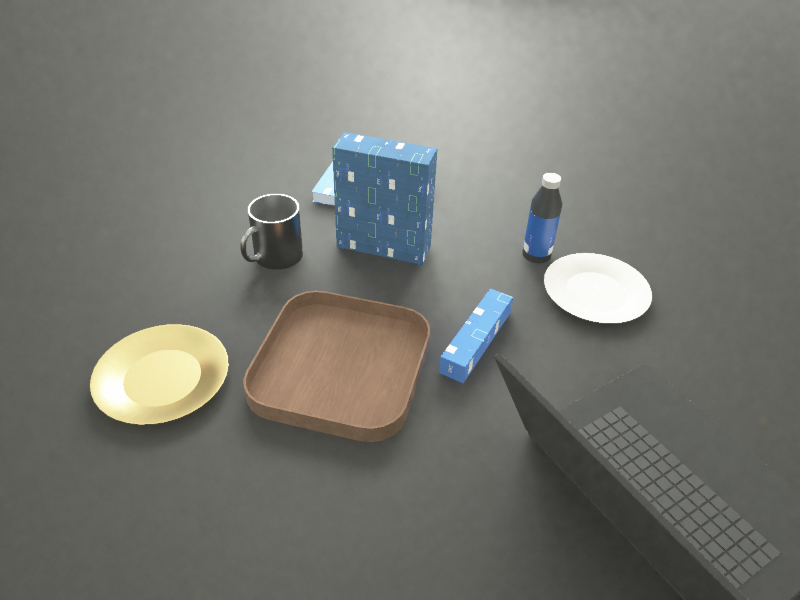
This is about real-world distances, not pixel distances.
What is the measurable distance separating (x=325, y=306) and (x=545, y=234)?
0.401m

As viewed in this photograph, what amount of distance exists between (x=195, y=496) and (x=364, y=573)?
0.241m

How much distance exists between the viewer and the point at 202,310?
114.2cm

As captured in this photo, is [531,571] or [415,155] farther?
[415,155]

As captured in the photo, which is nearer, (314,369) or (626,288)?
(314,369)

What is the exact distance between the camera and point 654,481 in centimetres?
90.7

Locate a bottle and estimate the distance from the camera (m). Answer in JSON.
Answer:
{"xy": [543, 220], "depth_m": 1.192}

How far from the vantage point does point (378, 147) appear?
1140mm

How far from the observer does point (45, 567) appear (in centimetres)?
81.3

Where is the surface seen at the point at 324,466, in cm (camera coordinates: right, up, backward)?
(-10.0, -22.1, -92.6)

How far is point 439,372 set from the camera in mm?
1052

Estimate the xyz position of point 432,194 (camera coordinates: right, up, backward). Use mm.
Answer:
(55, 180, -1188)

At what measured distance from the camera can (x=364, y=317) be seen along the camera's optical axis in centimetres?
113.5

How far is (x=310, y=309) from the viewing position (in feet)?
3.758

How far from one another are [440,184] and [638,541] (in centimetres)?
84.0

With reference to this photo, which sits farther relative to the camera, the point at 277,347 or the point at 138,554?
the point at 277,347

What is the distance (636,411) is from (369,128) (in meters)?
0.921

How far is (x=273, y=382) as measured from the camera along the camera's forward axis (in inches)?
40.45
